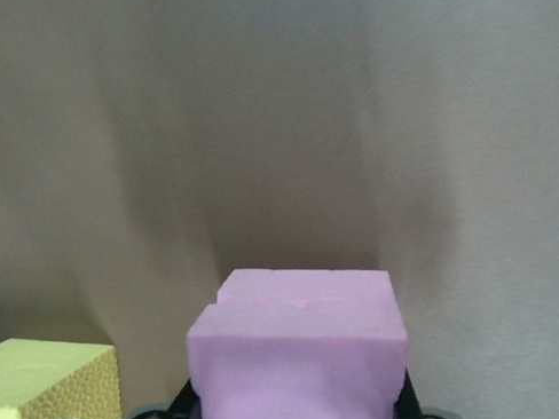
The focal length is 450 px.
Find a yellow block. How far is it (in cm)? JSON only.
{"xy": [23, 385], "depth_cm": 18.7}
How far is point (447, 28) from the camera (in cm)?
17.2
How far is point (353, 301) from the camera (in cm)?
14.3
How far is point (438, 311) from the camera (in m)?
0.191
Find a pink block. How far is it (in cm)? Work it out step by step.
Position in the image: (298, 353)
Opposite edges: (194, 384), (401, 384)
Span in the image = 401 - 194 = 207 px
Physical span: about 5.8 cm
Distance = focal length * physical span / span in the image = 450 * 5.8 / 207 = 12.6 cm
